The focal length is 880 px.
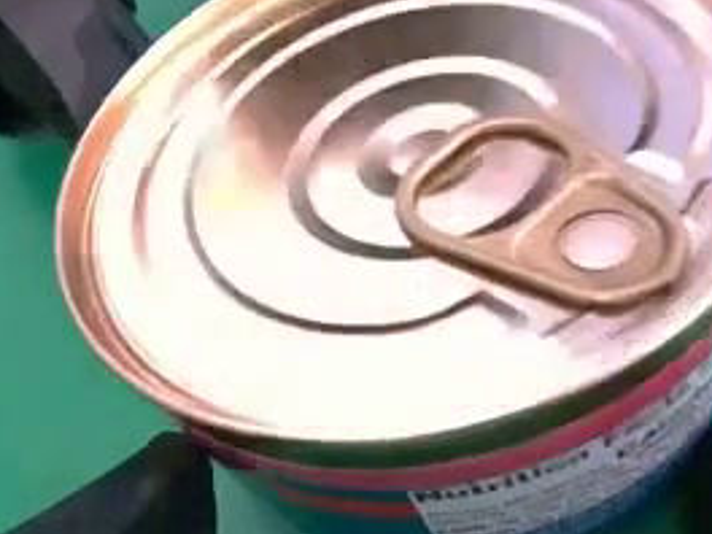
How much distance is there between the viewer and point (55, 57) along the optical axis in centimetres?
15.0

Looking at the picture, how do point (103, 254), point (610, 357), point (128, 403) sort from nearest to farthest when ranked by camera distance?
point (610, 357), point (103, 254), point (128, 403)

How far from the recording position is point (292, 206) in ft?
0.32

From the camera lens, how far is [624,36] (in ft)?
0.33

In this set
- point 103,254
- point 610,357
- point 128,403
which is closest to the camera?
point 610,357

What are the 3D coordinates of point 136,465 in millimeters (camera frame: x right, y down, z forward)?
(-23, 21, 91)

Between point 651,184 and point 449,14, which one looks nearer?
point 651,184

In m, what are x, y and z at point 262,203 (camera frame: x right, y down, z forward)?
(-0.011, -0.007, 0.100)

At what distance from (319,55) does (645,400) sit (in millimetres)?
60

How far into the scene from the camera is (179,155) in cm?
10.9

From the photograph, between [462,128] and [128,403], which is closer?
[462,128]

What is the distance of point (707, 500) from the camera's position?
0.321 ft

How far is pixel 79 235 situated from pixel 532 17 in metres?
0.06

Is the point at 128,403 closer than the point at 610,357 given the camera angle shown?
No

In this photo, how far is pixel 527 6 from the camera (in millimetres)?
109

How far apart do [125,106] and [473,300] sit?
0.06 m

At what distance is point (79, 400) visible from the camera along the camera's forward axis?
150mm

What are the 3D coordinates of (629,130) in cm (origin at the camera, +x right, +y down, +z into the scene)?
(2.9, -1.4, 9.2)

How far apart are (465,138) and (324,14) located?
0.106 feet

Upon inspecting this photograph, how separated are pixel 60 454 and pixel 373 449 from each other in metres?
0.08

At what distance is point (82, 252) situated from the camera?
0.10 m

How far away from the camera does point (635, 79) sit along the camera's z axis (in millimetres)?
96

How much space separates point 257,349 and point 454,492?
2.4 centimetres
